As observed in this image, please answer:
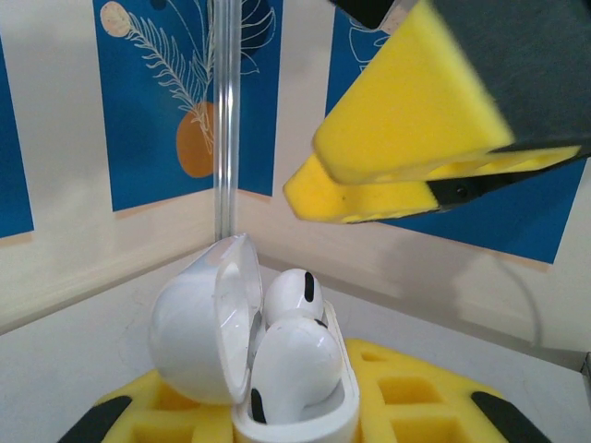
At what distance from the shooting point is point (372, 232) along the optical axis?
0.70 meters

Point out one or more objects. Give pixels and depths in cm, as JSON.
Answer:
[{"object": "case", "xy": [306, 425], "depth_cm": 5.5}, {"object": "lid", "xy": [194, 332], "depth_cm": 5.1}]

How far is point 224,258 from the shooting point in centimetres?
6.7

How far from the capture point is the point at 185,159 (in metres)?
0.75

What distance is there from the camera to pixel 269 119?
0.77 m

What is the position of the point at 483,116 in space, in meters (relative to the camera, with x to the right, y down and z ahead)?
(0.036, -0.020, 0.070)

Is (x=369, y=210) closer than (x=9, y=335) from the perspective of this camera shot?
Yes

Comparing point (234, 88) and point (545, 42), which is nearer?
point (545, 42)

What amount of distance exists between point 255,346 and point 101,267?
0.67m

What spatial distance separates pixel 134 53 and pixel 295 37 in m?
0.29

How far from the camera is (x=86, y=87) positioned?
1.807ft

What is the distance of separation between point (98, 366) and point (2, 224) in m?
0.24

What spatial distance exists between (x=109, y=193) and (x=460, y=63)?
0.66m

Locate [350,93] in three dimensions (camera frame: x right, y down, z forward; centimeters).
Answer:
(1.2, -2.9, 8.2)

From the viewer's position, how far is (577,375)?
503 mm

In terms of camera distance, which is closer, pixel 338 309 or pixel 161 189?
pixel 338 309

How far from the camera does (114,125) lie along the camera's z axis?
60.1 cm

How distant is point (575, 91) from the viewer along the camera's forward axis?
0.07 meters
